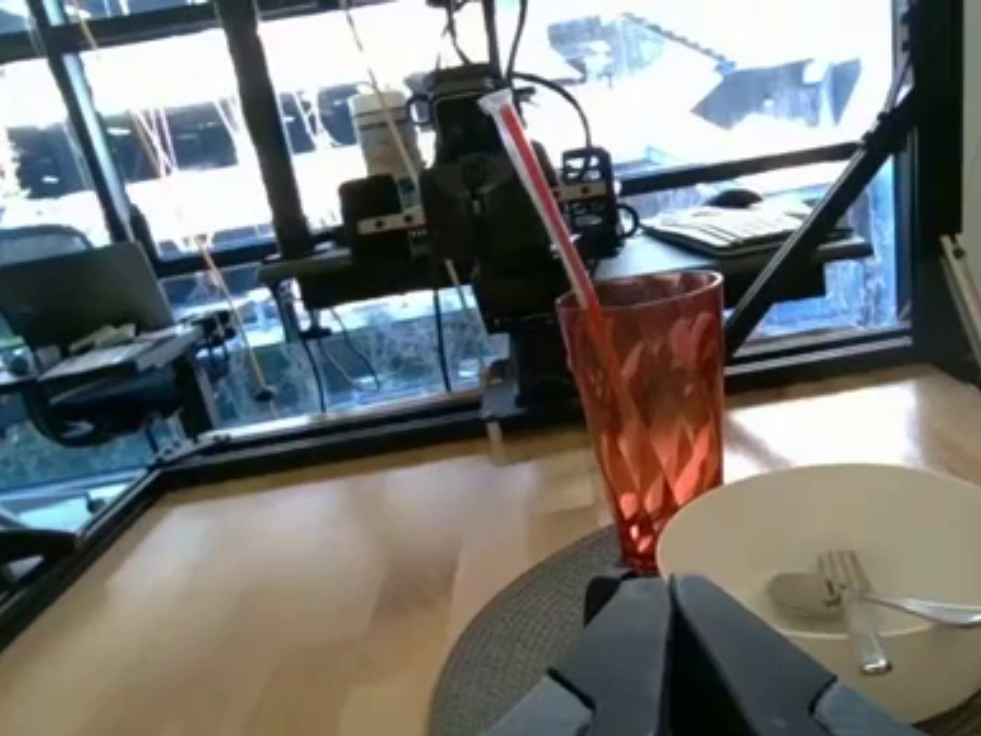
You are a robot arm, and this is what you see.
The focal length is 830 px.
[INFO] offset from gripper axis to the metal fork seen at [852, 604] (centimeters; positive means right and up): (10.8, -13.1)
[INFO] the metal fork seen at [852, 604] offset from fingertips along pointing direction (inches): 9.2
